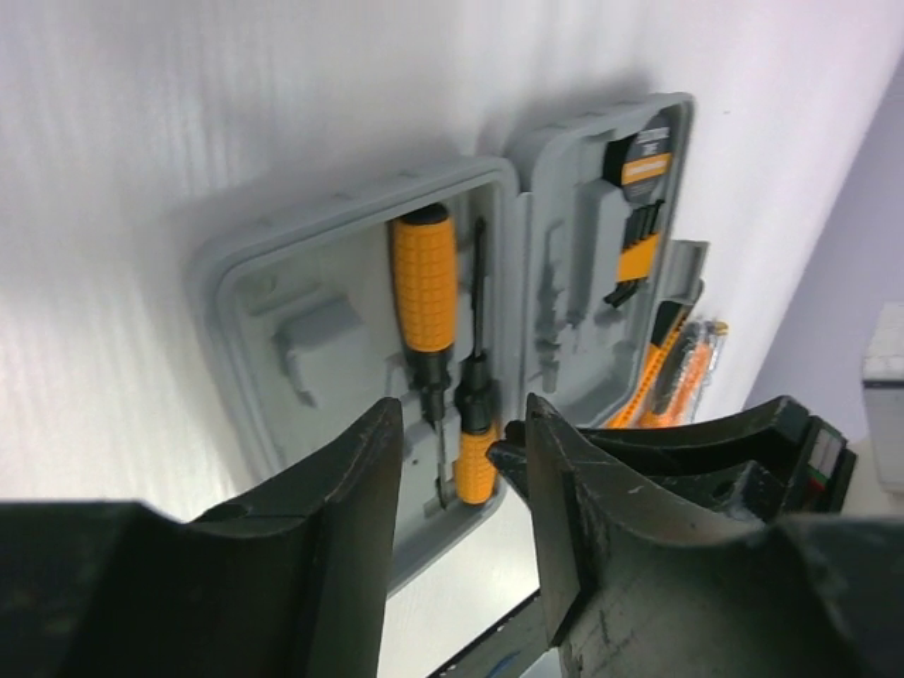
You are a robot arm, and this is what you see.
Okay so which is closer to the fingers, the small screwdriver at (475, 473) or the case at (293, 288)?

the case

